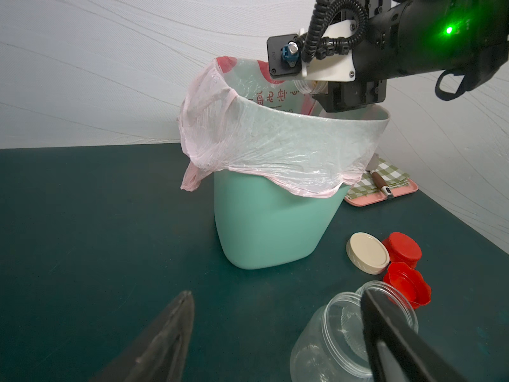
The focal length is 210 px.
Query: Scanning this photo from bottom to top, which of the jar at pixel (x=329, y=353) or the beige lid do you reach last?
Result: the beige lid
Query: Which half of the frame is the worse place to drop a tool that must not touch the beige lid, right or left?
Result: right
